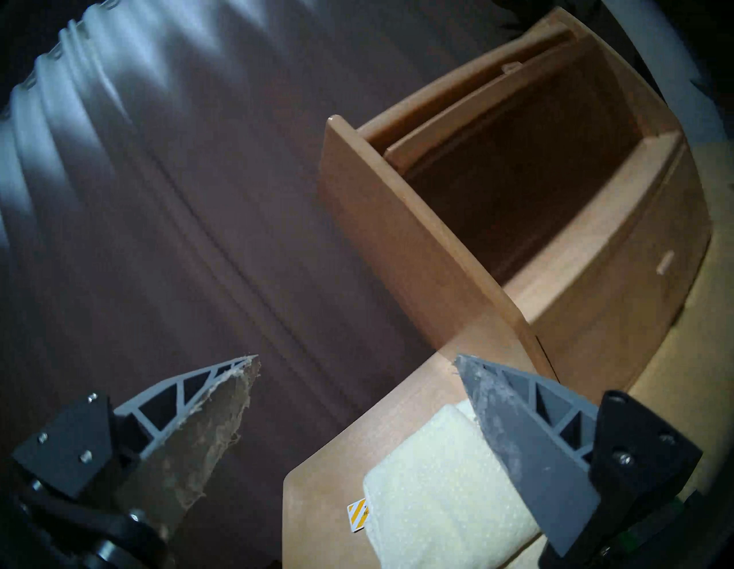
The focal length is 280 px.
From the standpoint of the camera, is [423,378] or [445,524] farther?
[423,378]

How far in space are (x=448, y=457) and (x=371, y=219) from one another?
0.284 m

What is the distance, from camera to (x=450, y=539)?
0.215 meters

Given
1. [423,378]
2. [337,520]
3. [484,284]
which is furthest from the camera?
[423,378]

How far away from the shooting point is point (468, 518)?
0.223 meters

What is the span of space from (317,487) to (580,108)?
0.759 metres

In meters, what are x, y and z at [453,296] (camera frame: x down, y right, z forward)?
(0.013, 0.088, 0.268)

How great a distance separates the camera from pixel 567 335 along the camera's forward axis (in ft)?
0.734

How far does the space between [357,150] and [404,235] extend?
0.087 m

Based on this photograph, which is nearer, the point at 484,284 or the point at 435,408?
the point at 484,284

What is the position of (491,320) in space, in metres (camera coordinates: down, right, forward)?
(0.032, 0.109, 0.229)

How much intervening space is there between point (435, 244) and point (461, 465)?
0.236 m

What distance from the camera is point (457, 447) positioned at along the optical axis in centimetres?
29.8

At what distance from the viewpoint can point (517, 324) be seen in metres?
0.208

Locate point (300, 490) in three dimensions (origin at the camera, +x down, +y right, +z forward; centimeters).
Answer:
(36.8, -11.1, 45.3)

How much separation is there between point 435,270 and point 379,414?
34.5 cm

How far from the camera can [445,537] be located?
0.717ft

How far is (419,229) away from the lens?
22.8 cm

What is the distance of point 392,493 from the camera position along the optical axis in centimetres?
30.0

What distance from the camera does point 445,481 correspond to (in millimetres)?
271

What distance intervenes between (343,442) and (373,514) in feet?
0.677

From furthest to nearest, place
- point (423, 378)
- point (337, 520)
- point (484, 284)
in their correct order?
point (423, 378) → point (337, 520) → point (484, 284)

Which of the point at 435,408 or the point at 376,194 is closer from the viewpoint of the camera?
the point at 376,194
